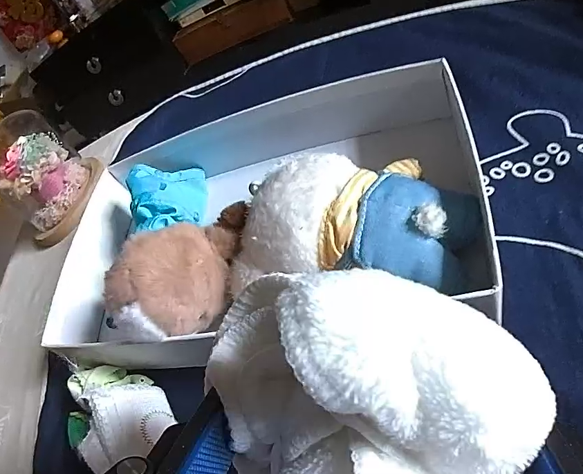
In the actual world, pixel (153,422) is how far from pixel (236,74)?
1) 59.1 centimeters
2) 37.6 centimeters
2
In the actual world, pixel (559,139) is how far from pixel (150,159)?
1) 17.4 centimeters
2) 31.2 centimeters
2
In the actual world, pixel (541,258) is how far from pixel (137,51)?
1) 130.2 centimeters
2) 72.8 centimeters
1
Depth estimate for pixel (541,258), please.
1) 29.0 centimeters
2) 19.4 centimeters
2
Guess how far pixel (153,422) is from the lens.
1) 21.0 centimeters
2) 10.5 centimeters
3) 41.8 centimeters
1
